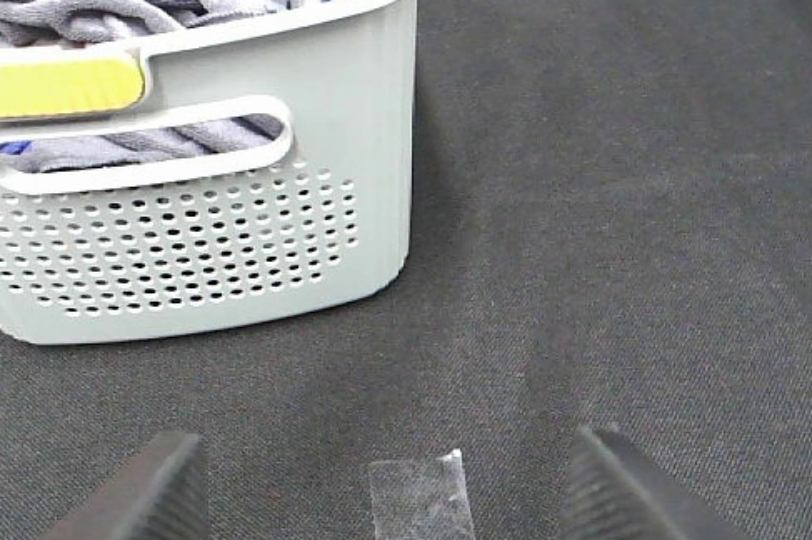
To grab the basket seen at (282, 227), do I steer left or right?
Left.
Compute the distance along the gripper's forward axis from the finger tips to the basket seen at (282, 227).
27.0 centimeters.
